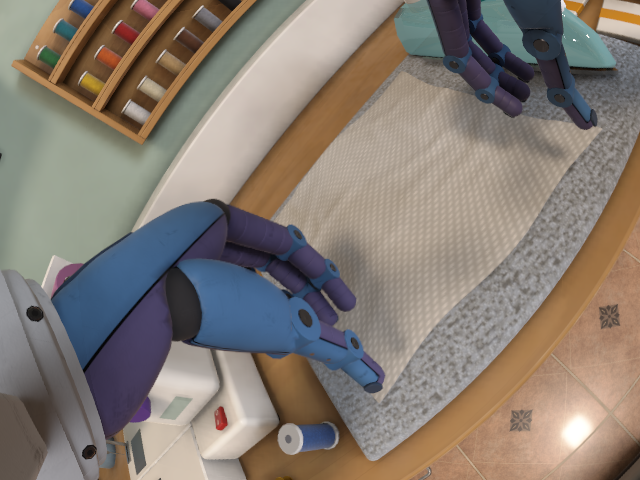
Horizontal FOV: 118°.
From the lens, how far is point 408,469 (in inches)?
7.79

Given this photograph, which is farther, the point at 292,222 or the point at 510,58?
the point at 292,222

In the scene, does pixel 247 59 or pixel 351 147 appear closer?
pixel 351 147

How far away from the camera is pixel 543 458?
22.25 inches

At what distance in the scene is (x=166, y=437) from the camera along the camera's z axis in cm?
33.2

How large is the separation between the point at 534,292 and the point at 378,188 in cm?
19.4

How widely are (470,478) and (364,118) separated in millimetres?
1024

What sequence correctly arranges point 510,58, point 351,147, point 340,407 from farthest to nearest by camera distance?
point 351,147
point 340,407
point 510,58

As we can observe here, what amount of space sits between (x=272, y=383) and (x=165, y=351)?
297 millimetres

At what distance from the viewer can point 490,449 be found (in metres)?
0.685

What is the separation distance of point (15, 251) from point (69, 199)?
0.202 metres

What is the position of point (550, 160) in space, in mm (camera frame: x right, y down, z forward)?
(196, -67, 206)

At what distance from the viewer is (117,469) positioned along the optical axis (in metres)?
0.539

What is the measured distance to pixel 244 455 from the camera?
0.311 metres

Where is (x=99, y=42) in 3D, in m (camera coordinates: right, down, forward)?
(-0.376, -0.337, 0.357)

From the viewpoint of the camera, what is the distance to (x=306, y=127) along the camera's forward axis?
1.702 feet

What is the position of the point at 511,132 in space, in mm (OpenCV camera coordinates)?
(181, -101, 241)

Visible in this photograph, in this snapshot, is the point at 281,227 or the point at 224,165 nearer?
the point at 281,227

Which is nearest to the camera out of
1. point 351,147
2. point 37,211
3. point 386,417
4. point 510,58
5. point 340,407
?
point 510,58

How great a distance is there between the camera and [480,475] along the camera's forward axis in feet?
2.169

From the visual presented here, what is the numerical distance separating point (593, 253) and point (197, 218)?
262 millimetres

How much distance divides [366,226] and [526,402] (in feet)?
2.730

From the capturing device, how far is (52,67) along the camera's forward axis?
0.318 metres
